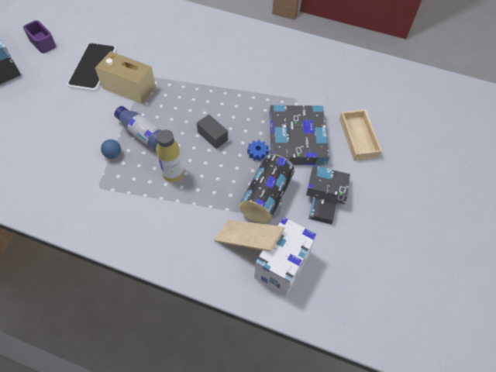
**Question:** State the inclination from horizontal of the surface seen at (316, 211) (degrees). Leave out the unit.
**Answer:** 1

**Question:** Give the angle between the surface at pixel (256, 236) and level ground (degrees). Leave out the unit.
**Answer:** 38

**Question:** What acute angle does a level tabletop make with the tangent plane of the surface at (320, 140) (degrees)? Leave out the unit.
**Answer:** 0

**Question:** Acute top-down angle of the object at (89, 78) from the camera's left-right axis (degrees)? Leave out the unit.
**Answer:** 80

